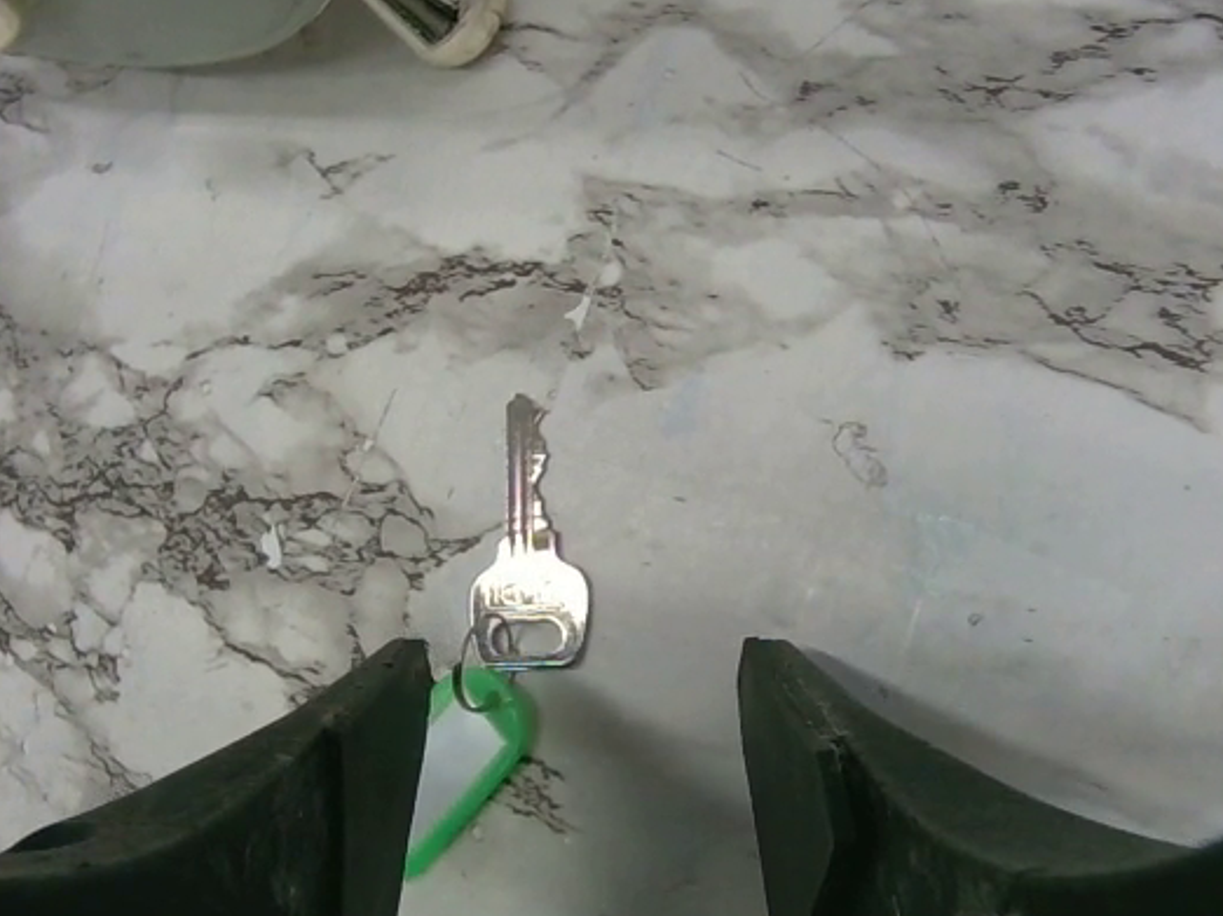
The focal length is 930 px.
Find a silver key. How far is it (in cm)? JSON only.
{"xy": [530, 603], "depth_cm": 17.4}
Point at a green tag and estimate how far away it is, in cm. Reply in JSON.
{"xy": [476, 748], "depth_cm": 17.3}
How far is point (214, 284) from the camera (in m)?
0.221
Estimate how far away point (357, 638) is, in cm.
18.9
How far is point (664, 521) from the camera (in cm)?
16.5
